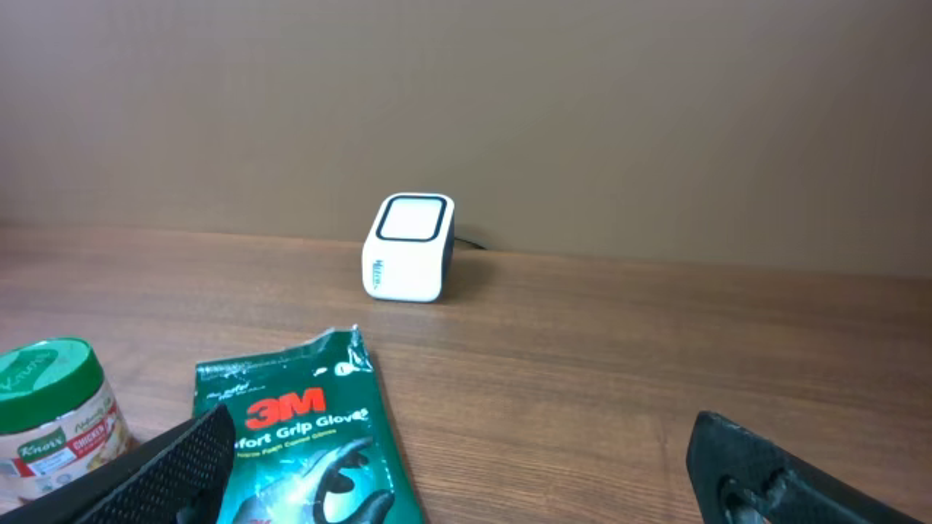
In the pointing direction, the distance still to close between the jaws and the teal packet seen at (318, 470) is 14 centimeters.
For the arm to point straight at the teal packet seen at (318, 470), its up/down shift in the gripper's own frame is 17 centimeters down.
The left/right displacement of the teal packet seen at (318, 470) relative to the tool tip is 9 centimeters left.
